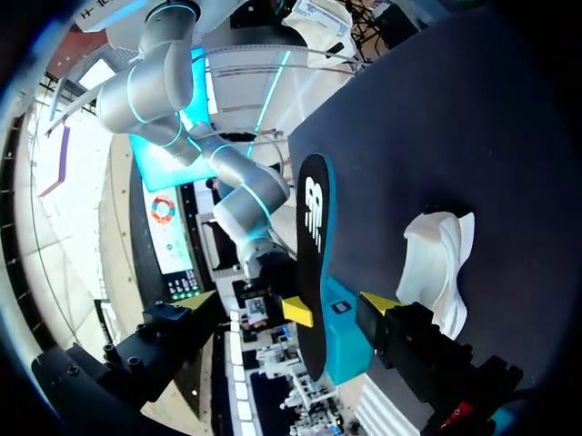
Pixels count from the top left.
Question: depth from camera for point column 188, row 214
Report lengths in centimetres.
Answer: It's roughly 654.1 centimetres from the lens.

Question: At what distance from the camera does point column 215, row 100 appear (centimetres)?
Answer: Close to 339.6 centimetres.

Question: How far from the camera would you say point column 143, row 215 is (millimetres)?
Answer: It's about 5788 millimetres away.

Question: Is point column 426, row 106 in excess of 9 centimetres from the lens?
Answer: Yes.

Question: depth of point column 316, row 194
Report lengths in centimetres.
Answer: Its depth is about 15.4 centimetres.

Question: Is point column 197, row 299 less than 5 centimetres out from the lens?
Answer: No.

